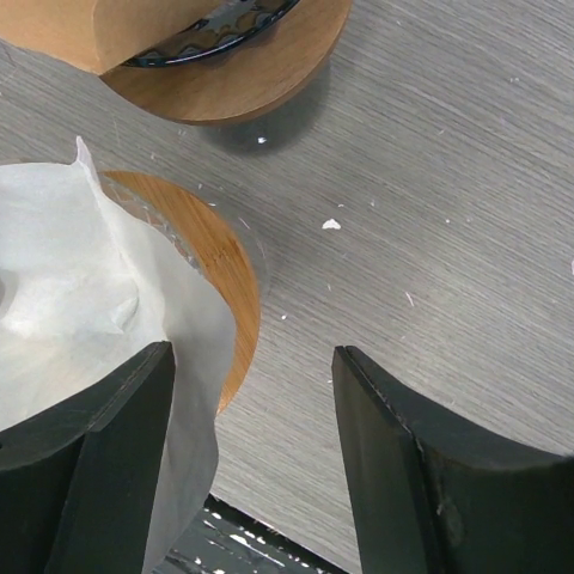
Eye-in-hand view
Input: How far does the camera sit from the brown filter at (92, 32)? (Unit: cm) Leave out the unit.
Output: 10.0
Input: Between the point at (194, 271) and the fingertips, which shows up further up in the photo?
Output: the point at (194, 271)
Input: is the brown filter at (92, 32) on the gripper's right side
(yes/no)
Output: no
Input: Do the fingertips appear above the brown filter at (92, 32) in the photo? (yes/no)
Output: no
